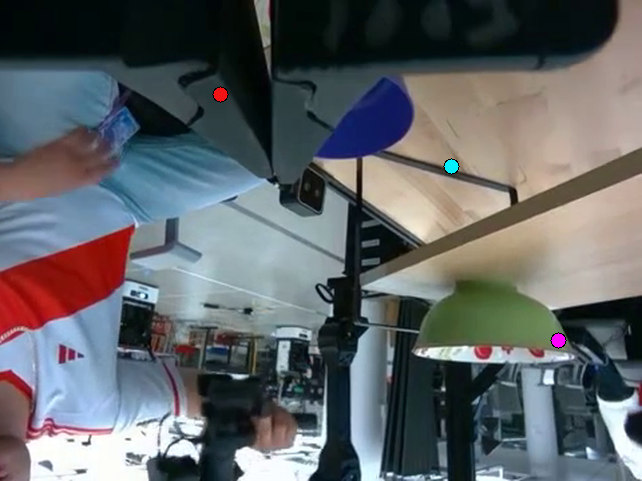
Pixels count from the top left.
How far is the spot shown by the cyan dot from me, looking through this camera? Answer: Roughly 495 millimeters
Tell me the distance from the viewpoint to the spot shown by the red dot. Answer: Roughly 64 millimeters
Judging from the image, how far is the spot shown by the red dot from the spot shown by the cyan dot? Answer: Roughly 465 millimeters
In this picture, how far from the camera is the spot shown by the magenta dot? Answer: Roughly 334 millimeters
